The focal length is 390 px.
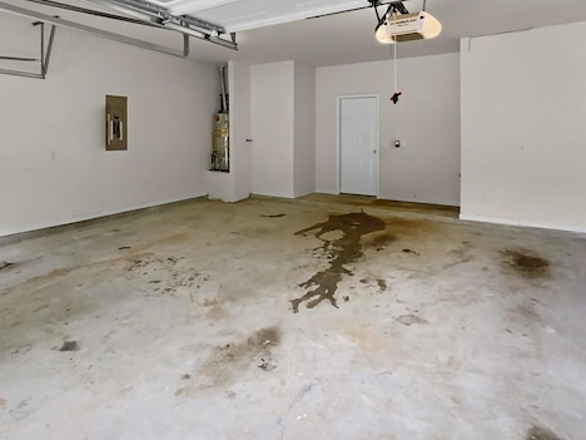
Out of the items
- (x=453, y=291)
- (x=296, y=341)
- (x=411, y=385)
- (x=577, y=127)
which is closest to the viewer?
(x=411, y=385)

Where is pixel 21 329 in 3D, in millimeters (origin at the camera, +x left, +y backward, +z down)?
(1871, -2633, 750)

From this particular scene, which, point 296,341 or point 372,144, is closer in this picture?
point 296,341

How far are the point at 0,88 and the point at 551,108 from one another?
6.95 meters

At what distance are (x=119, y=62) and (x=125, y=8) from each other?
2608 mm

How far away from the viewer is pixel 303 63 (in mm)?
7494

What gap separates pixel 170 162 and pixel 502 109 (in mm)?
5397

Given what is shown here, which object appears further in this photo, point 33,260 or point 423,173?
point 423,173

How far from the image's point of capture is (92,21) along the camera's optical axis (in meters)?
4.58

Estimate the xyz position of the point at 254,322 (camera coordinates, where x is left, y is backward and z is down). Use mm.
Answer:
(276, -2791, 725)

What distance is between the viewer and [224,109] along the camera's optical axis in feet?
25.9

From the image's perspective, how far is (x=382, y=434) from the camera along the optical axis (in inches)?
69.9

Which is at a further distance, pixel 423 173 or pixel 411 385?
pixel 423 173

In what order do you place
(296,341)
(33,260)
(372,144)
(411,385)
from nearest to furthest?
(411,385) < (296,341) < (33,260) < (372,144)

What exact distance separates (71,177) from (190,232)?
1.94 m

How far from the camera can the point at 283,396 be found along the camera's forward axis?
79.2 inches

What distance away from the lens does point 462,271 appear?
388 centimetres

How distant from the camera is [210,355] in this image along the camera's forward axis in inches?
93.1

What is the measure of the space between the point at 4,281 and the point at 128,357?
205 centimetres

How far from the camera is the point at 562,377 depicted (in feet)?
7.29

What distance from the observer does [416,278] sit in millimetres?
3670

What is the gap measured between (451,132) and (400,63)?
1.60 m

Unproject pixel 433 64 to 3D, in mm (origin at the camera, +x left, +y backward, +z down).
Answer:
(-2490, -7044, -2767)
